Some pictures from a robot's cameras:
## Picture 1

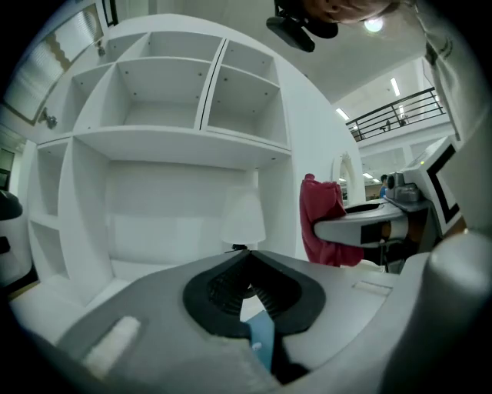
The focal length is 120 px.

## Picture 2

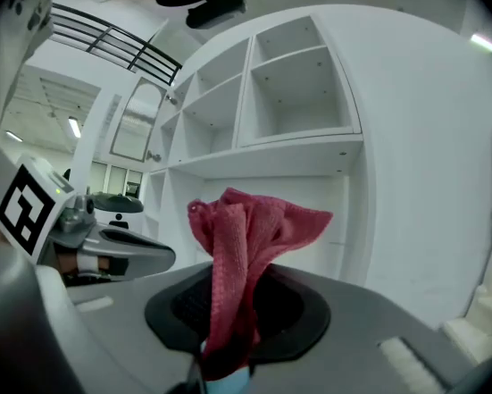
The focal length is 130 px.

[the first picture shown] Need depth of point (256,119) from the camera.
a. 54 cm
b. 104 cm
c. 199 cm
a
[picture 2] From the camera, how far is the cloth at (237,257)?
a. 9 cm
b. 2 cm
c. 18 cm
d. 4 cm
a
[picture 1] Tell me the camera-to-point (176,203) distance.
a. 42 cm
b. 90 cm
a
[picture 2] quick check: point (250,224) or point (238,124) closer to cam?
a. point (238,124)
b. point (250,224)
b
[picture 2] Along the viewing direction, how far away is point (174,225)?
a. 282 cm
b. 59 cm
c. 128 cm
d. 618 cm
b
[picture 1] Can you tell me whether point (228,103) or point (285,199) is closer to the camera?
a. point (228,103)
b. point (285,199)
b
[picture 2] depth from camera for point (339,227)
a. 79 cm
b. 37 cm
b
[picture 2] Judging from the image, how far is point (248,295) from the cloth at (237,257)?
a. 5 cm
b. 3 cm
b
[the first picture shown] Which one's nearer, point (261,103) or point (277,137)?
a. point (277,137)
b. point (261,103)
a
